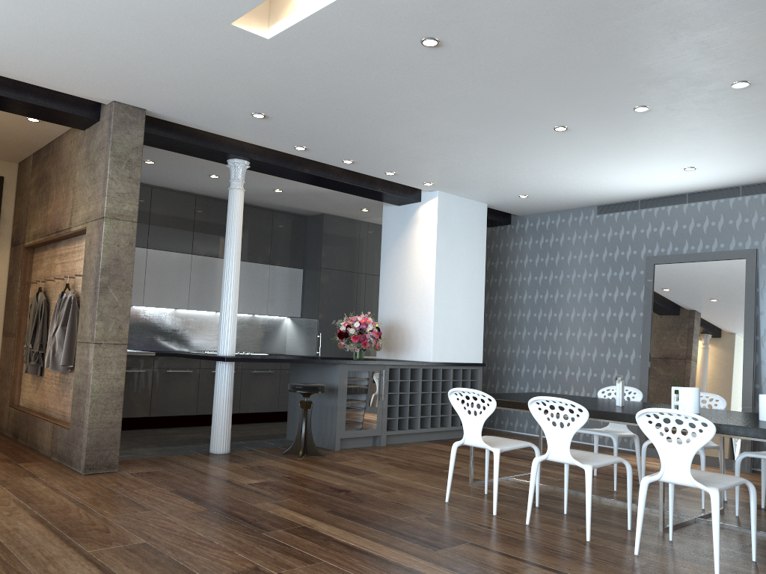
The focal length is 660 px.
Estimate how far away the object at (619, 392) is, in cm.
498.1
